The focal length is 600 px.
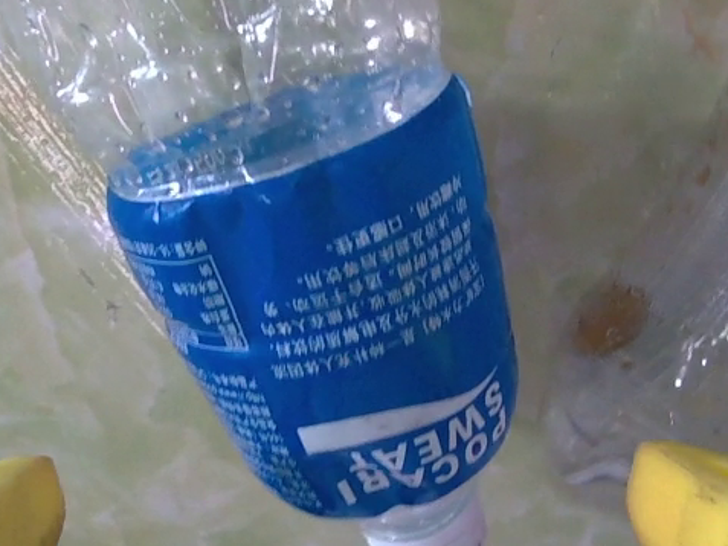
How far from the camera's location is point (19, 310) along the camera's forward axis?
14.5 centimetres

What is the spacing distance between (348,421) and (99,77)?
8.9cm

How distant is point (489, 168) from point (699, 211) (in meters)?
0.059

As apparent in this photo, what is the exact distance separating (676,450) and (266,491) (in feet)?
0.413

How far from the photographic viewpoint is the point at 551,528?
0.204m

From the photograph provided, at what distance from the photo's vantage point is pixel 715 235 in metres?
0.161

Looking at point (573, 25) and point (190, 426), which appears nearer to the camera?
point (573, 25)

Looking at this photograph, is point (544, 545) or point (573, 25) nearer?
point (573, 25)

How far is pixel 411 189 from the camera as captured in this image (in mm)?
87

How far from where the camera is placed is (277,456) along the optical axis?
0.105 metres

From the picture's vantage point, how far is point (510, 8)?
0.424 feet

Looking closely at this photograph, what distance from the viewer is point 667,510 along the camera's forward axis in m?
0.087

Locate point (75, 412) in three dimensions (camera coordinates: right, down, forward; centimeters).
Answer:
(-7.9, 3.8, 16.0)

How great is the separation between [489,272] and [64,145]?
0.315 ft

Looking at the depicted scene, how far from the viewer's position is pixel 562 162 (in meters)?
0.147

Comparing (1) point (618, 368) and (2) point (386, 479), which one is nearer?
(2) point (386, 479)

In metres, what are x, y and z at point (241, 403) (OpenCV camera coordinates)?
(-0.021, 0.022, 0.101)
